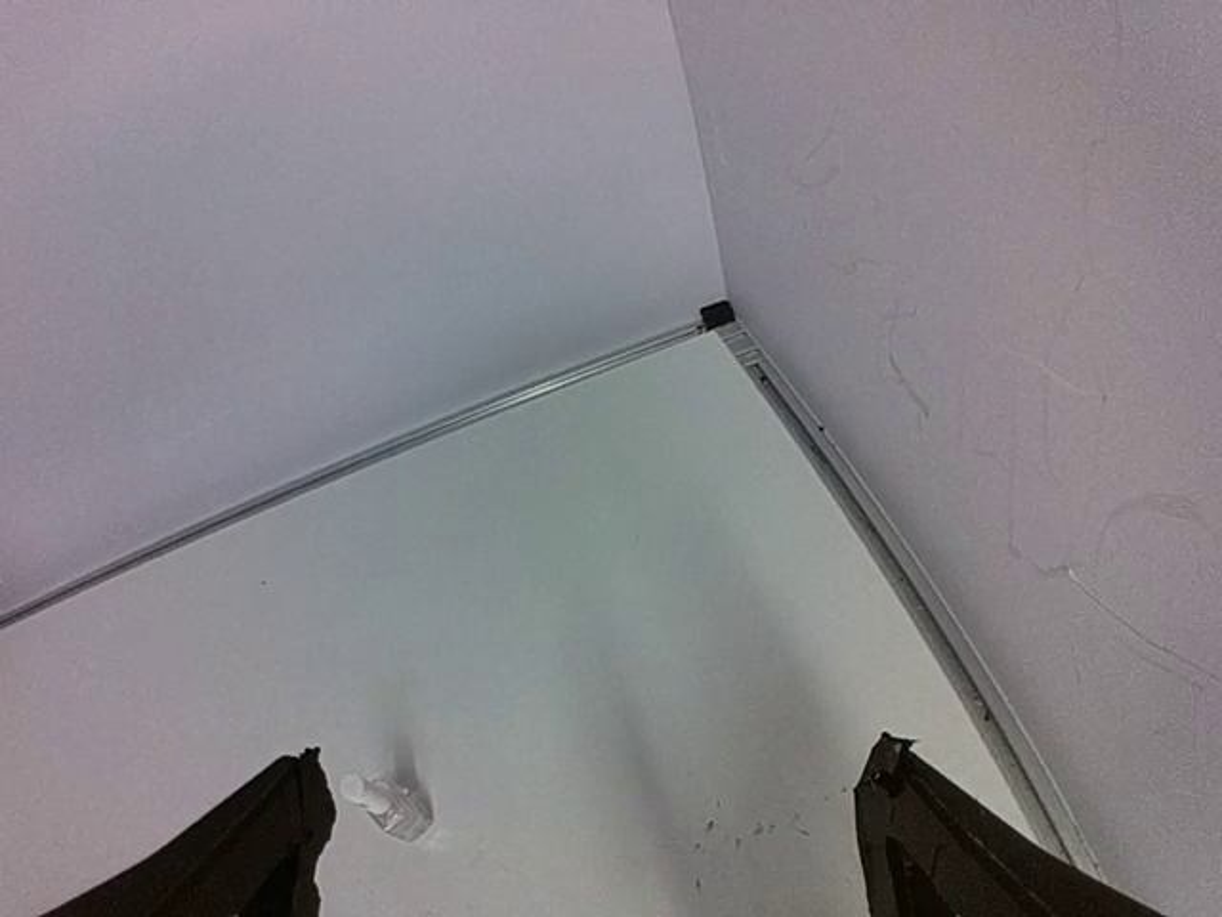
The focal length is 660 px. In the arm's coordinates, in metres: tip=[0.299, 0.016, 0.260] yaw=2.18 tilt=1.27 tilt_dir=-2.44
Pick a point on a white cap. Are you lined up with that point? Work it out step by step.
White cap: pixel (358, 791)
Going straight down, the gripper lands: below the picture
Gap right in the picture ≈ -0.202 m
Gap up in the picture ≈ 0.069 m
Picture right, in the arm's axes = (cos(yaw), sin(yaw)) = (cos(2.18), sin(2.18)) = (-0.572, 0.820)
Picture up, in the arm's axes = (-sin(yaw), cos(yaw)) = (-0.820, -0.572)
Move = gap right · picture right + gap up · picture up = -0.202 · (-0.572, 0.820) + 0.069 · (-0.820, -0.572) = (0.059, -0.205) m
New position = tip + move = (0.299, 0.016) + (0.059, -0.205) = (0.358, -0.189) m
Length of the move = √(0.059² + (-0.205)²) = 0.213 m
Lined up (within 0.02 m)? 0.213 ≥ 0.02, so no
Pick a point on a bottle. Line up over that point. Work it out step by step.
Bottle: pixel (401, 810)
Going straight down, the gripper lands: below the picture
Gap right in the picture ≈ -0.192 m
Gap up in the picture ≈ 0.068 m
Picture right, in the arm's axes = (cos(yaw), sin(yaw)) = (cos(2.18), sin(2.18)) = (-0.572, 0.820)
Picture up, in the arm's axes = (-sin(yaw), cos(yaw)) = (-0.820, -0.572)
Move = gap right · picture right + gap up · picture up = -0.192 · (-0.572, 0.820) + 0.068 · (-0.820, -0.572) = (0.054, -0.196) m
New position = tip + move = (0.299, 0.016) + (0.054, -0.196) = (0.353, -0.180) m
Length of the move = √(0.054² + (-0.196)²) = 0.203 m
Lined up to begin with (within 0.02 m)? 0.203 ≥ 0.02, so no
